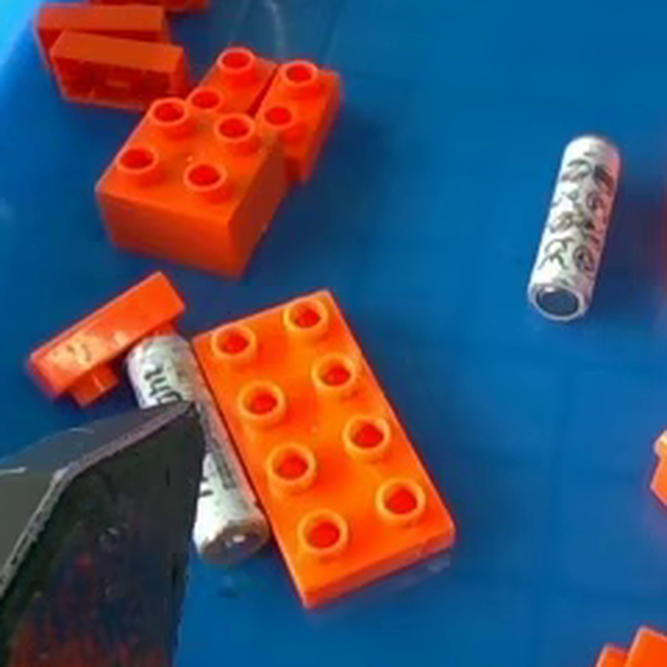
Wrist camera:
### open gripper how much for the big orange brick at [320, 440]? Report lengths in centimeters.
2.9 centimetres

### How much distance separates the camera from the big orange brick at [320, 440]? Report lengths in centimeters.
20.6 centimetres

